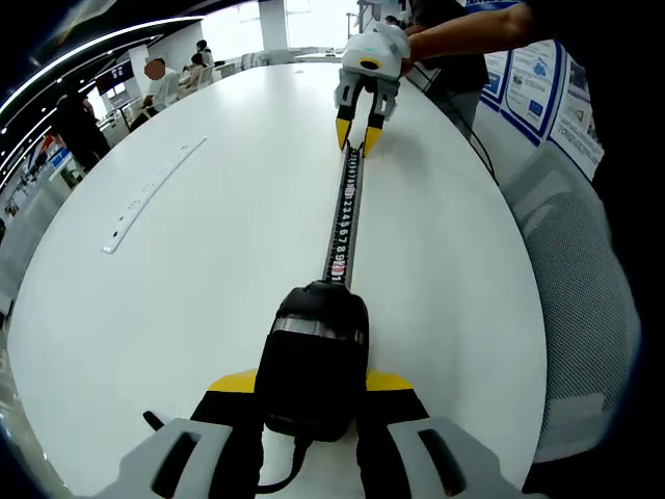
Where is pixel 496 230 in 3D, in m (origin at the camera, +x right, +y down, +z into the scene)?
(0.238, -0.044, 0.226)

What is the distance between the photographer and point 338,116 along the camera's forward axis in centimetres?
26.3

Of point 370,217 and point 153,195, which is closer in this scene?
point 370,217

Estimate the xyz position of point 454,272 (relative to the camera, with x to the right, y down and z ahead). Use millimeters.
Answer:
(136, 10, 194)

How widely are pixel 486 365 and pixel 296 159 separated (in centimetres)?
34.2

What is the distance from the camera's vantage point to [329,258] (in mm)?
196

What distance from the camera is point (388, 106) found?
0.802ft

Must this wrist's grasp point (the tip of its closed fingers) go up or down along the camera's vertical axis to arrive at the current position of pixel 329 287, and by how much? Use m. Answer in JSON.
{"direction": "up", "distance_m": 0.047}

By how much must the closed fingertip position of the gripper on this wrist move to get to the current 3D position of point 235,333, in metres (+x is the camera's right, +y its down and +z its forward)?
(-0.073, -0.001, 0.051)

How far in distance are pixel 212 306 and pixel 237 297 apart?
2.5 centimetres

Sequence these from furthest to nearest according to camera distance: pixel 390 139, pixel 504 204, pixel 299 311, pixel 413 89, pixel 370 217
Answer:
pixel 413 89 > pixel 390 139 > pixel 504 204 > pixel 370 217 > pixel 299 311

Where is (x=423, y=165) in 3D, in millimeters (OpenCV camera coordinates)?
(161, -151, 293)

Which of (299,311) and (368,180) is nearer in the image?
(299,311)

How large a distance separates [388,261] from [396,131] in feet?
1.027

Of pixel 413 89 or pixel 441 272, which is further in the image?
pixel 413 89

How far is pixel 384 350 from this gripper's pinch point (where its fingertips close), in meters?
0.065

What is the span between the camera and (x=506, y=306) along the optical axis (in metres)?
0.170

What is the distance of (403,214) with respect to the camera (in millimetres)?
234

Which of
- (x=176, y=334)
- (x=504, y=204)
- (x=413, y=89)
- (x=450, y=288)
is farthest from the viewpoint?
(x=413, y=89)

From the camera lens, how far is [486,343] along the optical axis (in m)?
0.153

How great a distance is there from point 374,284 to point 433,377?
0.097 meters

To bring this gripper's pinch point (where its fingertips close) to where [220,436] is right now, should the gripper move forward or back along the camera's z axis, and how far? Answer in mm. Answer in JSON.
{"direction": "back", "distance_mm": 67}

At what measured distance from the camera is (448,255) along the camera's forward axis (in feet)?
0.671

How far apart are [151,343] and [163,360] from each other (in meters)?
0.024

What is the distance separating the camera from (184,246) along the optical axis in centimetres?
21.4

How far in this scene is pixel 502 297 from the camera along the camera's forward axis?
6.91 inches

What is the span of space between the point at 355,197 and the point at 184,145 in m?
0.406
